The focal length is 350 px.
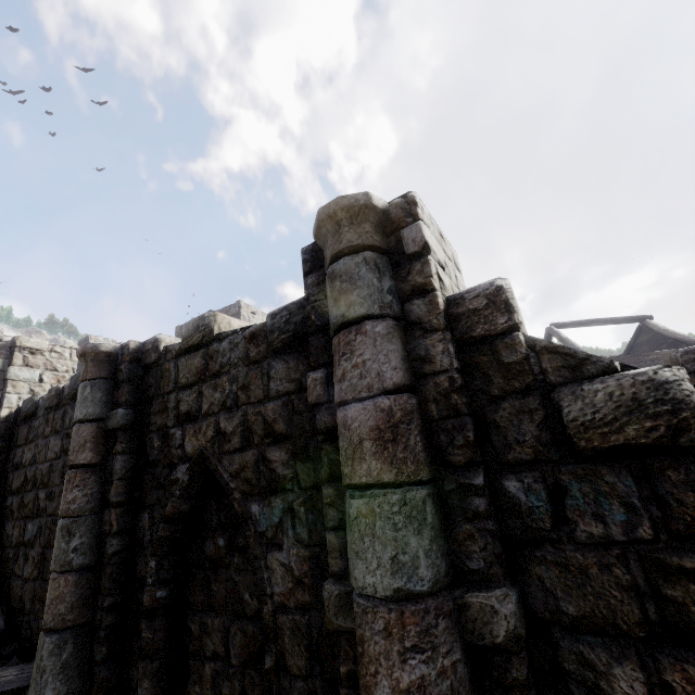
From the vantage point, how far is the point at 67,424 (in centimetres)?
633

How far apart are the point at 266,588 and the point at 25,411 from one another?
24.3ft

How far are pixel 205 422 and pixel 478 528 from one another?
3.28m

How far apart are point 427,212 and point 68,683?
6450 mm

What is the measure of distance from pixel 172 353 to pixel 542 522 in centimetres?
479

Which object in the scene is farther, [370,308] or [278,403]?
[278,403]

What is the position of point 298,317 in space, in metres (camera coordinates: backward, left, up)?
(-3.66, 0.52, 0.31)

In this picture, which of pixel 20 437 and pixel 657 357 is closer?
pixel 20 437

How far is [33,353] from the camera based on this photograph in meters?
8.52

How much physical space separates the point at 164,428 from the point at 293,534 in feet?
8.35

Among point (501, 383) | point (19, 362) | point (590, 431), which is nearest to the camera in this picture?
point (590, 431)

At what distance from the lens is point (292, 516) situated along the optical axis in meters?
3.26

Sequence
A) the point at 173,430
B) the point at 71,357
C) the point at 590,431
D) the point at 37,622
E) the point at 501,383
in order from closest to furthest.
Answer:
the point at 590,431 → the point at 501,383 → the point at 173,430 → the point at 37,622 → the point at 71,357

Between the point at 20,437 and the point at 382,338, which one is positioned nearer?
the point at 382,338

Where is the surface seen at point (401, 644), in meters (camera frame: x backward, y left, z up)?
(-2.00, -0.31, -1.71)

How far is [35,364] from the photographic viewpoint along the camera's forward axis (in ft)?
27.9

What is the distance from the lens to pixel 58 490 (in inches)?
235

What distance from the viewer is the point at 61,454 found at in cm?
620

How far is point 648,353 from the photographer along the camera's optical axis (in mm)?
15289

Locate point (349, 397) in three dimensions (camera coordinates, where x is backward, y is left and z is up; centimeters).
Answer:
(-256, -1, -37)

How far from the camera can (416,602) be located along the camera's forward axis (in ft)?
6.81

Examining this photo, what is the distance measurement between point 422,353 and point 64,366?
10.1 m

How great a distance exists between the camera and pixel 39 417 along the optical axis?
7.09 m
